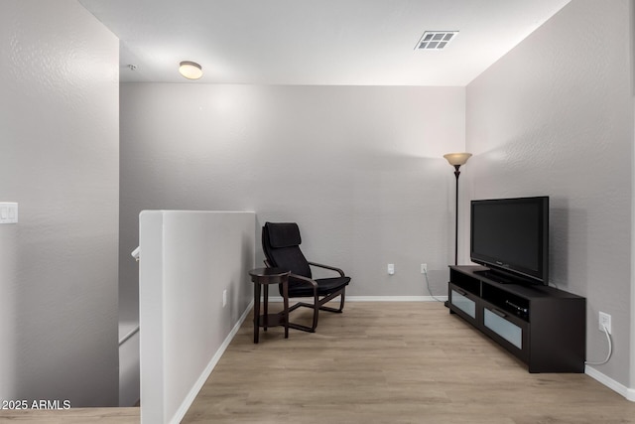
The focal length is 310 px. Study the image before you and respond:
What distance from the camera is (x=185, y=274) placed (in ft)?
5.71

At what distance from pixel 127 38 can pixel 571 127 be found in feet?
12.1

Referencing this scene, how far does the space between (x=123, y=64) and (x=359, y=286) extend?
361 cm

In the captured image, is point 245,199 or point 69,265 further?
point 245,199

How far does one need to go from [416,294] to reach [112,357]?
319 cm

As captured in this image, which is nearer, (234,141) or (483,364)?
(483,364)

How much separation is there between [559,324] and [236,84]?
153 inches

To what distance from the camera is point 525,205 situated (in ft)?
8.11

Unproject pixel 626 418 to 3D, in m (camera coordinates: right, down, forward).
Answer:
(1.66, 1.11, 1.69)

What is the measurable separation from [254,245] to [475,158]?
284 centimetres

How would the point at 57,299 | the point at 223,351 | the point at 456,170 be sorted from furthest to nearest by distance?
the point at 456,170 > the point at 223,351 > the point at 57,299

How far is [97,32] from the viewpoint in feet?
8.27

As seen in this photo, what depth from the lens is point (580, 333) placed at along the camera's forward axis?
2135 mm

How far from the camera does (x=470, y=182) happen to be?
12.6ft

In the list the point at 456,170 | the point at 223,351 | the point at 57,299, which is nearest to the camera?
the point at 57,299

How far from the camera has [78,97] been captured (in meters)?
2.27

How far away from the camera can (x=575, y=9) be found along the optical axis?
225 cm

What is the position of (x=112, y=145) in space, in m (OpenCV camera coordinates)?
(-1.75, -0.57, 2.68)

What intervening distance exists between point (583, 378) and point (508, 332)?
1.56ft

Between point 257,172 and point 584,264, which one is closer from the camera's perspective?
point 584,264

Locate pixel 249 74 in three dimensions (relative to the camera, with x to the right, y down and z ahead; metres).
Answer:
(-0.77, -1.55, 3.57)

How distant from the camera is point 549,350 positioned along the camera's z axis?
2.14 meters

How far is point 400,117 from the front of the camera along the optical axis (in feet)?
12.8
